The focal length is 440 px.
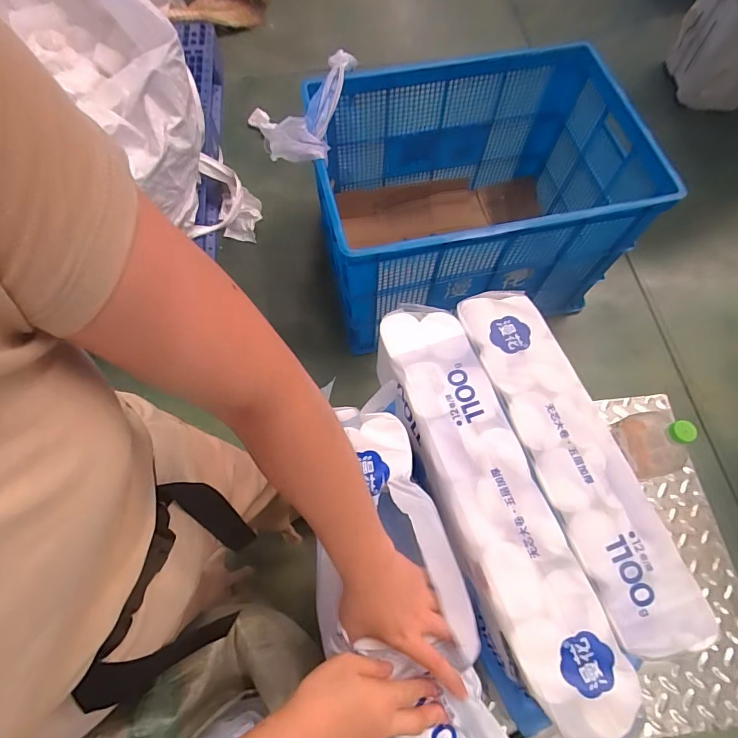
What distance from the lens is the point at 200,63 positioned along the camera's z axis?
162.8 centimetres

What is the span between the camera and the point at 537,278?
120.4 centimetres

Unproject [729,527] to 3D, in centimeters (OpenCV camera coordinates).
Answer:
(96.6, 42.3, 117.1)

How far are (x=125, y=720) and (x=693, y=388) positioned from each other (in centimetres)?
159.1

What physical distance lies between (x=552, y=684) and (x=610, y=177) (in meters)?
1.288

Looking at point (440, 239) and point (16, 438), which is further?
point (440, 239)

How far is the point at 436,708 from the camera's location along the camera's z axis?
0.408 meters

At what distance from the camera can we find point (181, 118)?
1.133 meters

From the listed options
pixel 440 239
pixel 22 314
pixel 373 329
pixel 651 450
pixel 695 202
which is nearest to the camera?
pixel 22 314

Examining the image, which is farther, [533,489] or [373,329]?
[373,329]

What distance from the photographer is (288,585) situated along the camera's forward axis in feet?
3.282

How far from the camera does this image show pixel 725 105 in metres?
1.844

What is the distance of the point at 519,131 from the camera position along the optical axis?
1.470 metres

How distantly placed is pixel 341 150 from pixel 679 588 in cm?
127.7

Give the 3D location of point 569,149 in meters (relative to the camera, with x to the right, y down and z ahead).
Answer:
(0.634, -0.694, 1.380)

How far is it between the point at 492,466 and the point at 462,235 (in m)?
0.586

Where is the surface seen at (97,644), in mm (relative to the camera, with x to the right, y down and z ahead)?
(-162, 164, 261)

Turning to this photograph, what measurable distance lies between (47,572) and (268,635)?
1.567ft

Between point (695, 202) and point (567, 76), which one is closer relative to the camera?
point (567, 76)

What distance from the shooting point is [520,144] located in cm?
153.5

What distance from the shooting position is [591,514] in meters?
0.491

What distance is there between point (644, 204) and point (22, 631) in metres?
1.211

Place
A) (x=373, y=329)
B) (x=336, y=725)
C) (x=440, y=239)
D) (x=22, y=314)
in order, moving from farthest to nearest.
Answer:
(x=373, y=329)
(x=440, y=239)
(x=336, y=725)
(x=22, y=314)
